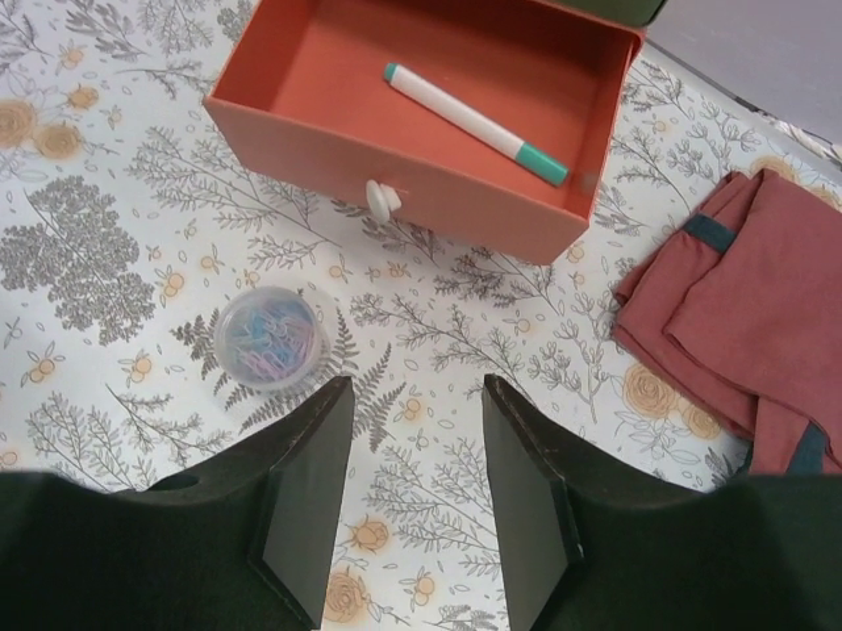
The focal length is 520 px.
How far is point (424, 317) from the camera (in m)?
0.355
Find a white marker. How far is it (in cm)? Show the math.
Pixel: (401, 78)
Opposite edges: (386, 69), (564, 178)
Span in pixels = √((564 − 386)² + (178 − 69)²) = 209 px
Actual span ≈ 12.2 cm
Depth = focal length × actual span / span in pixels = 520 × 12.2 / 209 = 30.4 cm
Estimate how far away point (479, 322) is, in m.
0.357
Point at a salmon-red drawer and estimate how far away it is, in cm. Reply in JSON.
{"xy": [303, 104], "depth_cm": 30.0}
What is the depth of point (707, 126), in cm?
41.0
